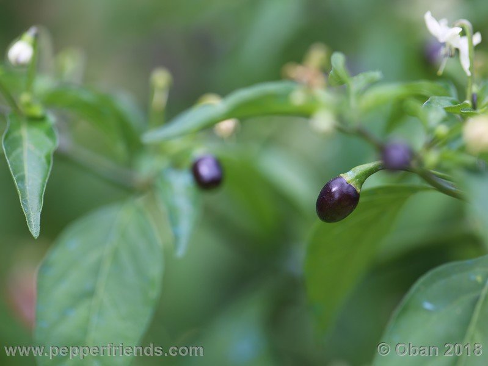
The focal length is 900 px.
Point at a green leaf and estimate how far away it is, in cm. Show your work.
Position in the image: (237, 109)
Edges: (143, 135), (312, 94)
Size in pixels = sqrt((312 - 143)**2 + (135 - 94)**2) = 174 px
True size ~ 3.6 cm
Depth = focal length * true size / size in pixels = 900 * 3.6 / 174 = 18.6 cm
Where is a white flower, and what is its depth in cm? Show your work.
Position in the image: (452, 39)
Edges: (425, 13), (470, 71)
Size in pixels = sqrt((470 - 425)**2 + (71 - 13)**2) = 73 px
True size ~ 1.4 cm
Depth = focal length * true size / size in pixels = 900 * 1.4 / 73 = 17.3 cm
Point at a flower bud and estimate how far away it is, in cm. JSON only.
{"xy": [23, 48], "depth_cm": 18.7}
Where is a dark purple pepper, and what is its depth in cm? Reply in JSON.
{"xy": [336, 200], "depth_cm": 16.1}
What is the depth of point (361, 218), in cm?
18.3
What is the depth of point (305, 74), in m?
0.205
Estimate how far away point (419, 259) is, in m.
0.248
